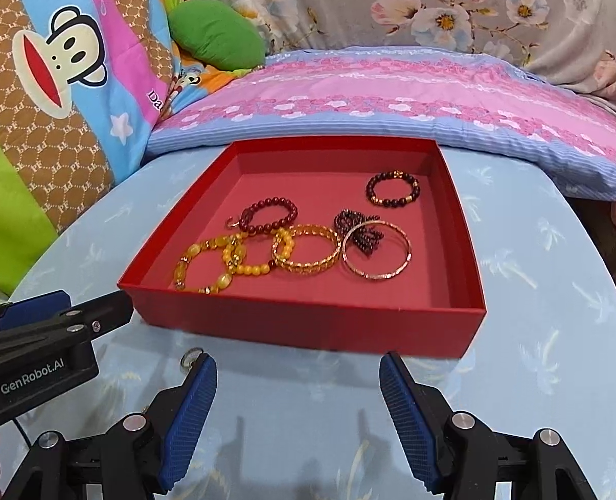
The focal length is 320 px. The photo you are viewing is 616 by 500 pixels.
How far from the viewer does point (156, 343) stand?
0.706 ft

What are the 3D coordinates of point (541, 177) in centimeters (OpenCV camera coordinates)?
(31.8, -10.7, 34.0)

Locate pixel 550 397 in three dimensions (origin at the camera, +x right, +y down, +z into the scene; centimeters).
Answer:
(15.8, 8.9, 14.2)

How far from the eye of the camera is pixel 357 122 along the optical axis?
0.423 meters

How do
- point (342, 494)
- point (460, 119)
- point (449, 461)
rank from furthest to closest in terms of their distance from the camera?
point (460, 119) > point (342, 494) > point (449, 461)

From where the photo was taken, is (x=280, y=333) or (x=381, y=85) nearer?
(x=280, y=333)

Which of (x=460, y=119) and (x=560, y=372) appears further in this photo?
(x=460, y=119)

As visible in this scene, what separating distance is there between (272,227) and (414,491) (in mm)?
236

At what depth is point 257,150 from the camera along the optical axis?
0.367 metres

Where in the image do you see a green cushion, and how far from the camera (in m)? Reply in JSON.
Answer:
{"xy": [215, 34], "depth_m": 0.743}

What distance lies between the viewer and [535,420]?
13.5 cm

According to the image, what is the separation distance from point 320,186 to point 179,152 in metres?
0.314

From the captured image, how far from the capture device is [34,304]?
0.139m

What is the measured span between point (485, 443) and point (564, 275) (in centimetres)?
24.0

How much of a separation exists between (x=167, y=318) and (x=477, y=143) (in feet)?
1.417

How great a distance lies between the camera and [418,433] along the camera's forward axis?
7.1 centimetres

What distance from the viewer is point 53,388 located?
0.242ft

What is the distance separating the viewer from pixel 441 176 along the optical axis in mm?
278
